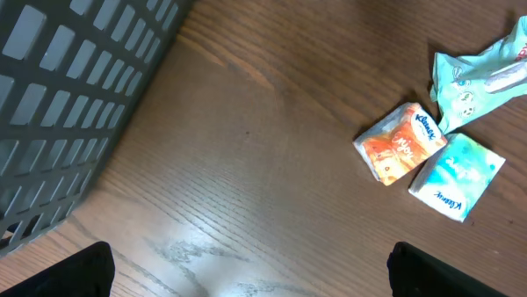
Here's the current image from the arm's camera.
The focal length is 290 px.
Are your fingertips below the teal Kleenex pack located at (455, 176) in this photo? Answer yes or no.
Yes
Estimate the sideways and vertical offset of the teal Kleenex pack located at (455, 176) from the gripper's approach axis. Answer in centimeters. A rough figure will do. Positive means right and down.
[20, 6]
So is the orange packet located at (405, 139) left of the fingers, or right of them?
right
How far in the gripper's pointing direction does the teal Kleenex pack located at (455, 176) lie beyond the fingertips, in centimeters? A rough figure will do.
17
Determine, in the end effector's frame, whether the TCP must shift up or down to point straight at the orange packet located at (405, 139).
down
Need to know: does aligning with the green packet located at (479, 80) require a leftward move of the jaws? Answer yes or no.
No
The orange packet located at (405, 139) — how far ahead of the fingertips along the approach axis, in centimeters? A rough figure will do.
18
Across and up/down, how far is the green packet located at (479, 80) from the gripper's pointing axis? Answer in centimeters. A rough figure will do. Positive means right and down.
[21, -2]
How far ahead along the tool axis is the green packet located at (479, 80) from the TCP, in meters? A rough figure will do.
0.20
